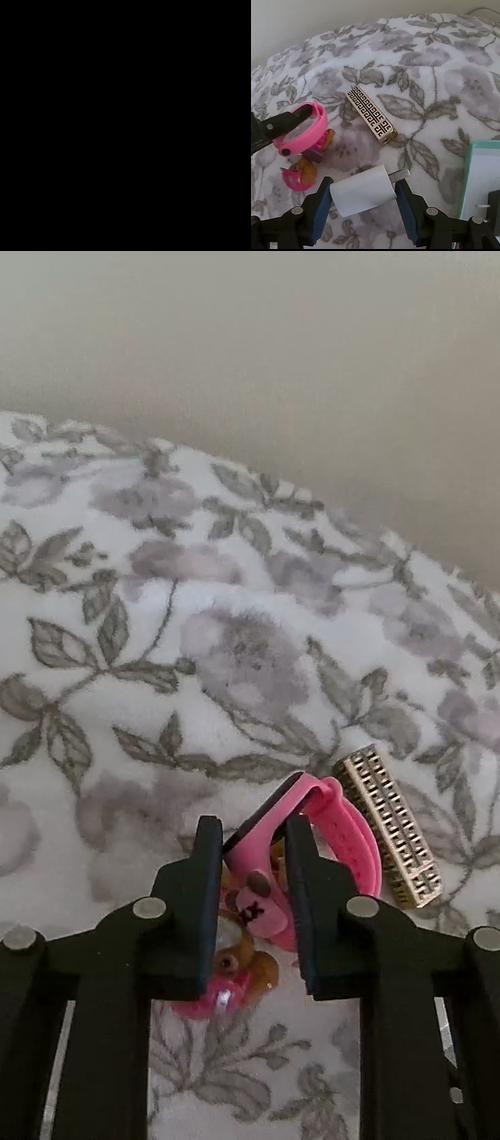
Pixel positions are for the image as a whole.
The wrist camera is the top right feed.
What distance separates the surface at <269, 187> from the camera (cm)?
~18.4 centimetres

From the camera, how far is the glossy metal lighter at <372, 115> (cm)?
~16.5 centimetres

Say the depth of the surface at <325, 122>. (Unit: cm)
~14.7 centimetres

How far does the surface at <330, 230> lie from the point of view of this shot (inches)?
~5.3 inches

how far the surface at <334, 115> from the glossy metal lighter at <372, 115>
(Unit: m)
~0.063 metres

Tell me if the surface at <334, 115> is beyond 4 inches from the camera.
Yes

